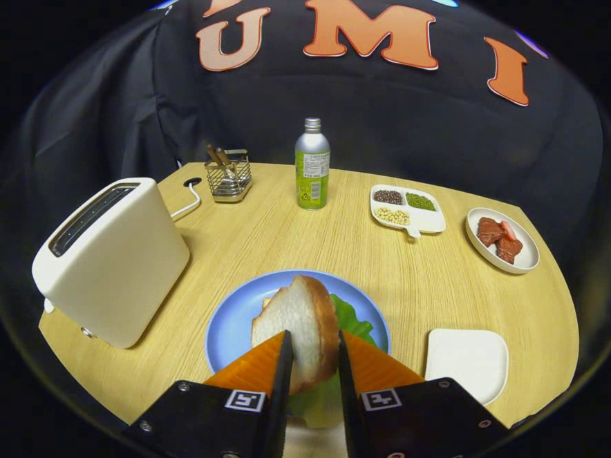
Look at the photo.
distance from the blue plate at 229,330 to point 477,158 is roughly 0.76 m
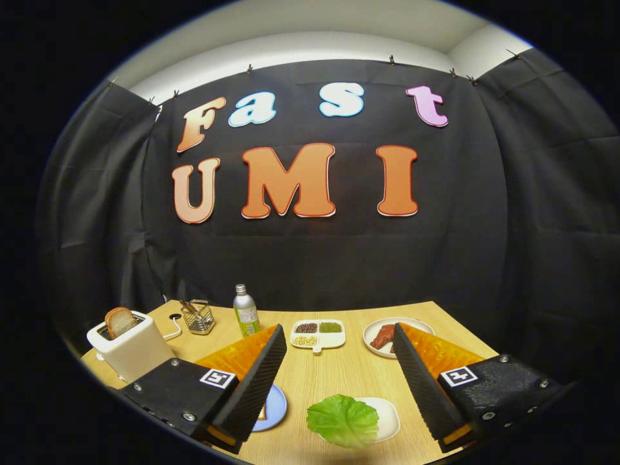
distance from the green-labelled metal bottle at 246,312 to point 465,330 is roughly 0.64 m
